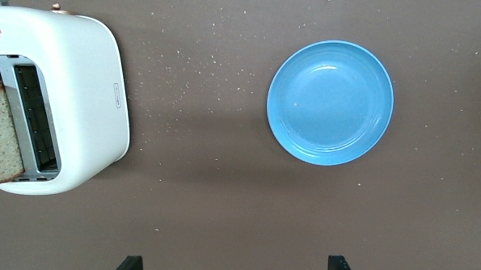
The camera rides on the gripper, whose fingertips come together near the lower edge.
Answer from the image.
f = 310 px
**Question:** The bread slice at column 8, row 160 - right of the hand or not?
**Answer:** no

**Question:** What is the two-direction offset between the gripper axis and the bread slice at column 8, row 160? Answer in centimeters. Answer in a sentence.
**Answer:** The sideways and vertical offset from the gripper's axis to the bread slice at column 8, row 160 is 27.8 cm to the left and 2.6 cm up.

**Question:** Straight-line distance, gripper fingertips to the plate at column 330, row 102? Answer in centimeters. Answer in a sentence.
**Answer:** The distance from the fingertips to the plate at column 330, row 102 is 39.0 cm.

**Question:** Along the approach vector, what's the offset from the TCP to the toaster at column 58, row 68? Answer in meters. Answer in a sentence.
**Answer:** Along where the gripper points, the separation between its tips and the toaster at column 58, row 68 is 0.195 m.

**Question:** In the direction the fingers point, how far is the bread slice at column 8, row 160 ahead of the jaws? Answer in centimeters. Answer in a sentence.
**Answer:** Projected onto the approach axis, the distance from the fingertips to the bread slice at column 8, row 160 comes to 19.8 cm.

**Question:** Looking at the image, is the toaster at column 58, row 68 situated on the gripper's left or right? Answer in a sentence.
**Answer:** In this image, the toaster at column 58, row 68 sits on the gripper's left.

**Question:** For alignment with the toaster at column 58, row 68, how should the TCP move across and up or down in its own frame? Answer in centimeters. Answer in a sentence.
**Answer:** In the gripper frame, pointing the fingers straight at the toaster at column 58, row 68 calls for a shift of 21.2 cm to the left and 13.0 cm up.

